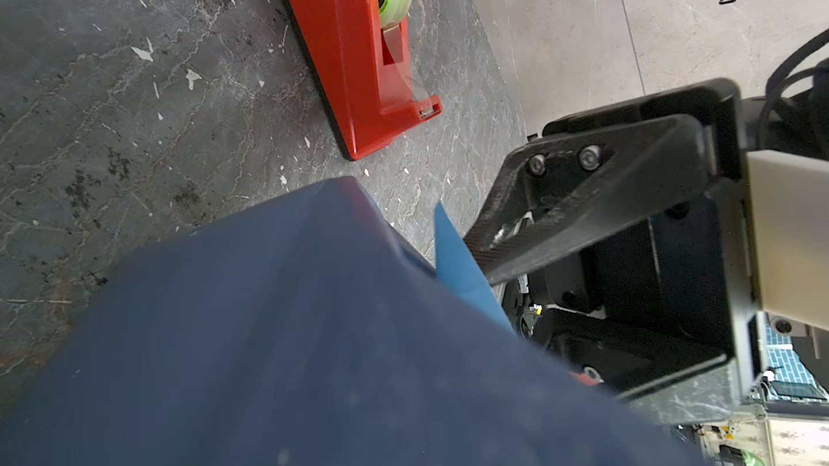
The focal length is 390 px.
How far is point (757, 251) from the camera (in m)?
0.119
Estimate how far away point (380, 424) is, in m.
0.067
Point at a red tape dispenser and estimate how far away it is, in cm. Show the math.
Pixel: (359, 44)
Edge pixels: (303, 43), (412, 0)
Size in pixels = √((412 − 303)² + (43 − 0)²) = 117 px
Actual size ≈ 8.0 cm
Distance = focal length × actual size ÷ size in pixels = 390 × 8.0 ÷ 117 = 26.7 cm
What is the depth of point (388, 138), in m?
0.281
